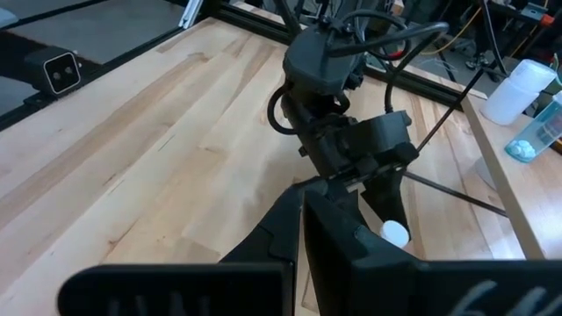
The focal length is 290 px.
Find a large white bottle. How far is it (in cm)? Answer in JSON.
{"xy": [514, 96], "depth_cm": 28.7}
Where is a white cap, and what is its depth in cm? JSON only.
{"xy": [395, 235], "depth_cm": 26.8}
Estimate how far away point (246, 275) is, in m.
0.035
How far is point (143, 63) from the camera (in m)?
0.478
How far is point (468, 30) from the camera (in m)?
3.676
